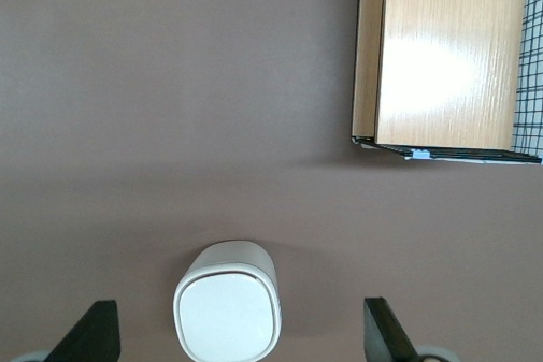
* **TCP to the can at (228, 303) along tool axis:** 34.3 cm.
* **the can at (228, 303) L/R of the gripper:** Left.
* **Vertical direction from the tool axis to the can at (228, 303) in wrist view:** Down.
